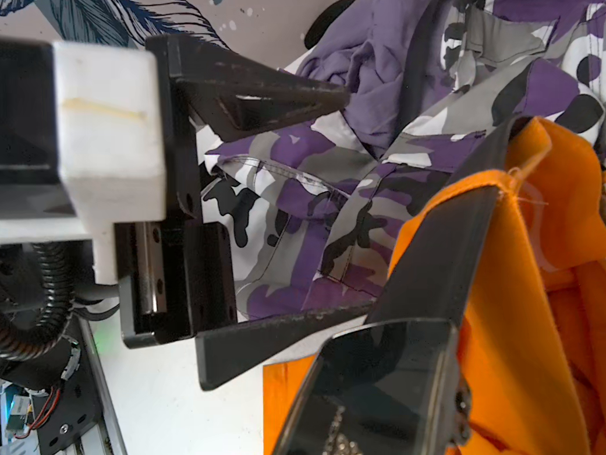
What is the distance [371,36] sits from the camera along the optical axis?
567 mm

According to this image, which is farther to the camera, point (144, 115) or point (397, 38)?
point (397, 38)

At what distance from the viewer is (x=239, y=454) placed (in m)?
0.368

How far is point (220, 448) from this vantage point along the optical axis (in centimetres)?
37.9

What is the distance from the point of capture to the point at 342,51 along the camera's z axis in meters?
0.599

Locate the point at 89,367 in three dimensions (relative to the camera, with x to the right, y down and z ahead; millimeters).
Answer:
(-258, 160, 487)

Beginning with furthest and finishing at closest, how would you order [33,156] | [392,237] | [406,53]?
[406,53], [392,237], [33,156]

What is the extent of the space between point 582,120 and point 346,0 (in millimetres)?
589

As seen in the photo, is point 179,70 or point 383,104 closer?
point 179,70

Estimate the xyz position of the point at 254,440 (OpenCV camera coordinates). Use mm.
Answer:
(-46, 193, 372)

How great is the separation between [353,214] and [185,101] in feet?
0.719

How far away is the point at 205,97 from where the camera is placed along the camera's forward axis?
187mm

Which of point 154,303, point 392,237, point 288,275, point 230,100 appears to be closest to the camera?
point 154,303

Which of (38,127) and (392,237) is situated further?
(392,237)

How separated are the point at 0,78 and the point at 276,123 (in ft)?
0.464

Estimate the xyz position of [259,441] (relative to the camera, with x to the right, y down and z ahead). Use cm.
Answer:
(-4.1, 19.3, 36.9)

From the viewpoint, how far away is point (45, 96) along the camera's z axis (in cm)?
8.7

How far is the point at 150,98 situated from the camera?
0.309 ft

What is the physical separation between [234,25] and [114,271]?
67.7 cm

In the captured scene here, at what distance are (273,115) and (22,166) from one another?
0.472 ft

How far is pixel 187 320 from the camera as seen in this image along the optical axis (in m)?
0.170

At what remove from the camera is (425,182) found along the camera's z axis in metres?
0.380

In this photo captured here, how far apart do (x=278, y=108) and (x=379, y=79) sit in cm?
34.2
